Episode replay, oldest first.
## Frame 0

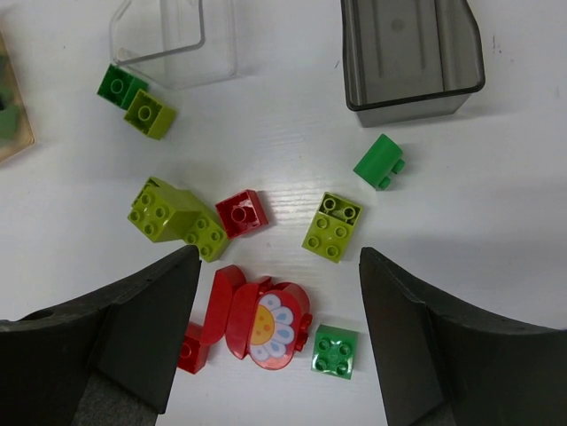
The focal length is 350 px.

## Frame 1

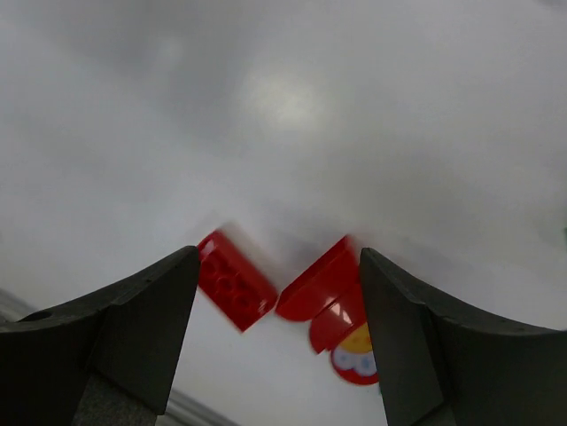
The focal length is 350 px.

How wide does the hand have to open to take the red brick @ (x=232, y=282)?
Looks like 3.7 centimetres.
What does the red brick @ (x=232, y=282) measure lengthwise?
My estimate is 6.5 centimetres.
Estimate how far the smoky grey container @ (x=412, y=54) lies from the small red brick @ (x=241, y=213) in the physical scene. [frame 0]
18.5 centimetres or so.
